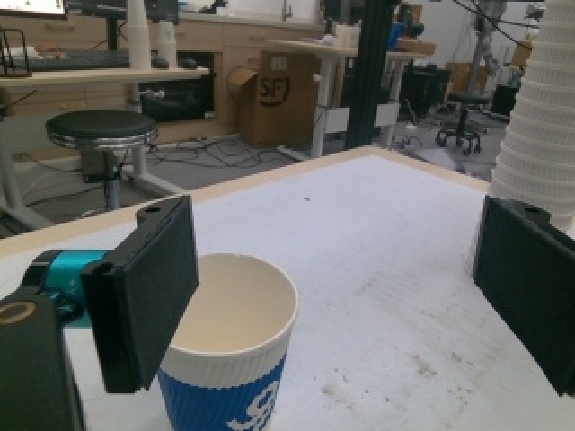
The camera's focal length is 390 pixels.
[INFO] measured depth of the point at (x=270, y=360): 17.9 cm
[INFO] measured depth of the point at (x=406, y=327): 31.7 cm
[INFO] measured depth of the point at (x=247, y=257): 21.6 cm
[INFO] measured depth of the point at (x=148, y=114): 262.0 cm
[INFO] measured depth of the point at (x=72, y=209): 176.6 cm
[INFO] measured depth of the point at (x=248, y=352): 16.7 cm
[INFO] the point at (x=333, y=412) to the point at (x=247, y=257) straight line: 11.6 cm
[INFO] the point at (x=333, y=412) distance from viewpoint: 24.4 cm
